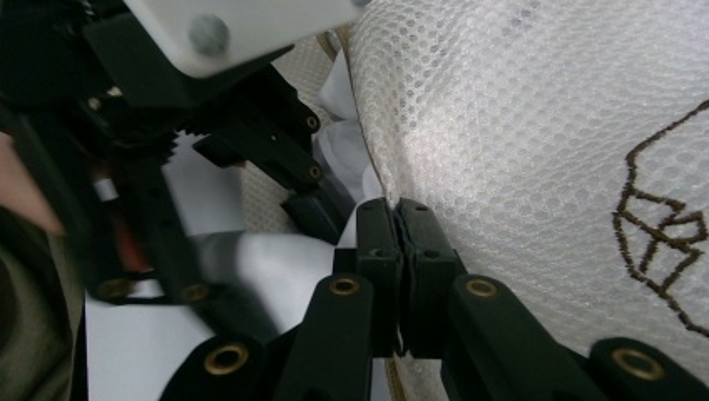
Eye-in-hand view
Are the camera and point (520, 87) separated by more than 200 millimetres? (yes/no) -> no
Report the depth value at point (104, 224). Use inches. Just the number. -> 4.1
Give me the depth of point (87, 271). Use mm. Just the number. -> 100
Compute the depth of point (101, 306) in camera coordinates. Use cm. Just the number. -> 20.8
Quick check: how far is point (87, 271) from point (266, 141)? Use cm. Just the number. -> 7.3
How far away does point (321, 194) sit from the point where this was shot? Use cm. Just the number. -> 15.6
